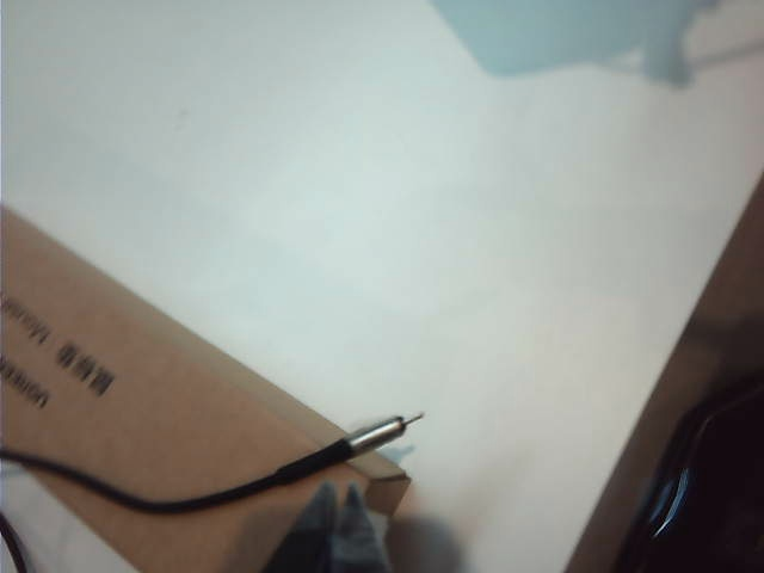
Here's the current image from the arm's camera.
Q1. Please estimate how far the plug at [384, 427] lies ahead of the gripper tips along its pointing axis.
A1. 2.5 inches

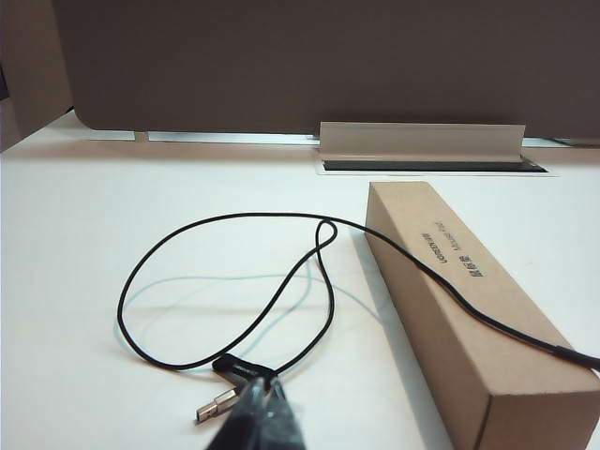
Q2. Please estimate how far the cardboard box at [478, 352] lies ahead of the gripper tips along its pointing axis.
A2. 4.5 inches

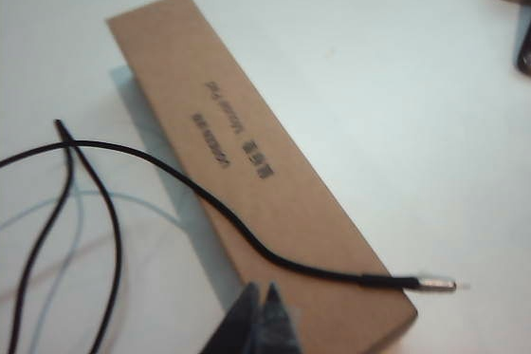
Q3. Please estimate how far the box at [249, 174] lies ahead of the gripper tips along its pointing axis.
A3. 5.5 inches

